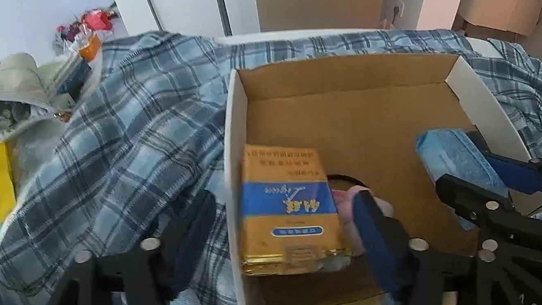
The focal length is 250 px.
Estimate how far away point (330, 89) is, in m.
0.238
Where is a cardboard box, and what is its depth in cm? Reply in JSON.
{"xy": [361, 109], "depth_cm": 22.6}
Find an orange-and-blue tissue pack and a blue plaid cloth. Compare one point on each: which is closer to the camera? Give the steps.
Orange-and-blue tissue pack: at (292, 231), depth ≈ 10.4 cm
Blue plaid cloth: at (145, 141), depth ≈ 18.9 cm
Compare the depths: 10.4 < 18.9
Answer: orange-and-blue tissue pack
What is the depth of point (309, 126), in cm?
21.6
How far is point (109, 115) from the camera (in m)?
0.205
